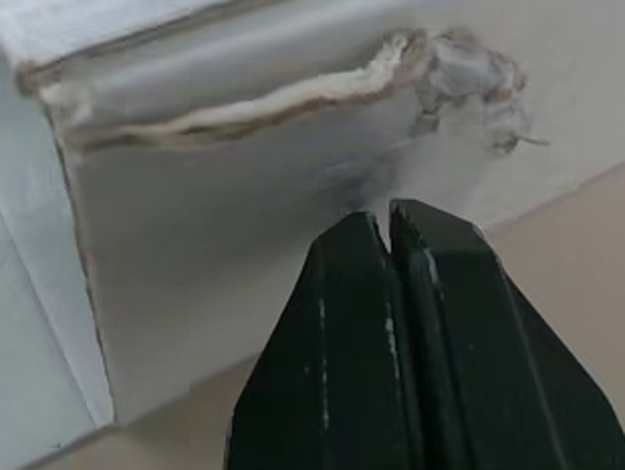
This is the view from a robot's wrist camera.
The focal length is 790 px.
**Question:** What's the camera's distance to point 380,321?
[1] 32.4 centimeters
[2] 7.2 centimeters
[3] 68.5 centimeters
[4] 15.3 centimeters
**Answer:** [2] 7.2 centimeters

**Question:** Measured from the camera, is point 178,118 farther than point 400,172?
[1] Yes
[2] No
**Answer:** [2] No

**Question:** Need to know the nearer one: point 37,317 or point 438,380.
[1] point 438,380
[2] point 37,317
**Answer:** [1] point 438,380

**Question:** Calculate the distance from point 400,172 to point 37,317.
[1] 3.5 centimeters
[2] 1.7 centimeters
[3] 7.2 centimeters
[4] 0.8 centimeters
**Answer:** [3] 7.2 centimeters

